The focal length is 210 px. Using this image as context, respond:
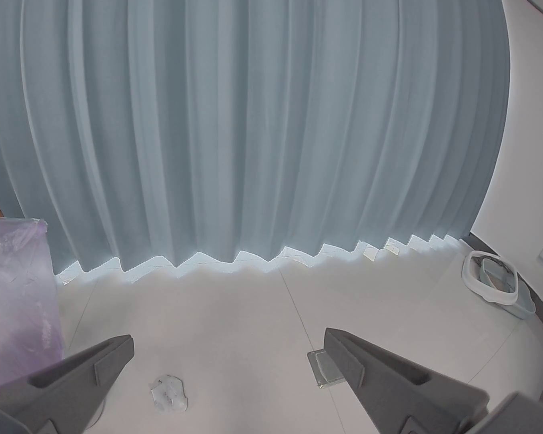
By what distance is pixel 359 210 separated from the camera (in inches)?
34.56

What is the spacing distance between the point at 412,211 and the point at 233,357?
3.317 ft

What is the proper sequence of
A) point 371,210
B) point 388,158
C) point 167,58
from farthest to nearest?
1. point 371,210
2. point 388,158
3. point 167,58

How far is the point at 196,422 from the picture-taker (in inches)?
12.85

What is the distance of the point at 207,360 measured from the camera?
47.9 centimetres

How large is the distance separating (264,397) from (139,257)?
0.686 meters

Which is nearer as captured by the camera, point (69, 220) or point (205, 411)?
point (205, 411)

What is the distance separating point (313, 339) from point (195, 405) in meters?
0.390

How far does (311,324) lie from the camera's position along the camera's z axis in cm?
63.1

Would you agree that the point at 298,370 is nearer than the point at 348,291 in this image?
Yes

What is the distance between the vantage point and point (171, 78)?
1.628 feet

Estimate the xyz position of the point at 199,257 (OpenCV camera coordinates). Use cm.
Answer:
(-31.5, 17.6, 86.5)

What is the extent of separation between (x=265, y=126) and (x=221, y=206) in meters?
0.301

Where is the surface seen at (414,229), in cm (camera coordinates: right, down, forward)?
(75.7, 4.9, 101.1)

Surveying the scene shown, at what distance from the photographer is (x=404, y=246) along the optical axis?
1.092 meters

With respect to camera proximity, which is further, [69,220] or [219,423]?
[69,220]

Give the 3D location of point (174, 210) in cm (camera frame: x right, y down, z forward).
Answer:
(-32.9, -2.7, 66.3)

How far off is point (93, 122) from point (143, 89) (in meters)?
0.175

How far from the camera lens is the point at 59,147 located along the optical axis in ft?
1.463

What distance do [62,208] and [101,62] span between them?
1.665 feet

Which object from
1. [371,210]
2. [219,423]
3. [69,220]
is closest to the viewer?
[219,423]

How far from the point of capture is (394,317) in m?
0.671

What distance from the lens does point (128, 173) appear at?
0.593 m
